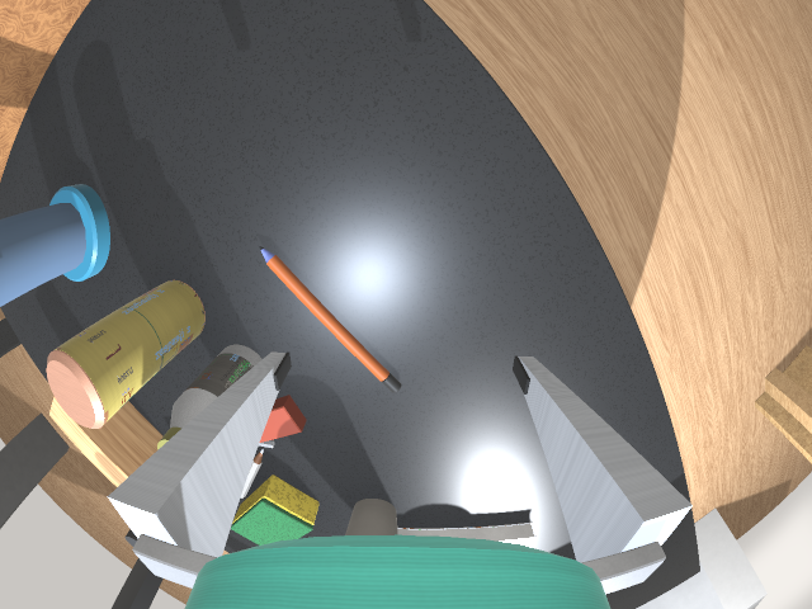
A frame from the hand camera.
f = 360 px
**In the wrist camera image, what side-to-side and up-down translation aligns the tool tip with the sponge at (275, 513)?**
Just 12.5 centimetres left and 21.8 centimetres down.

**closest to fingertips? the pencil at (251, 475) / the can**
Closer one's the can.

**Which is closest to the gripper fingers — the block at (112, 440) or the block at (283, 420)?**
The block at (283, 420) is nearer.

**What's the remaining forward stroke to the pen at (330, 320)?**
Around 9.5 centimetres to go.

**Is the fingertip distance to the point at (442, 461) shorter than 10 centimetres?**
No

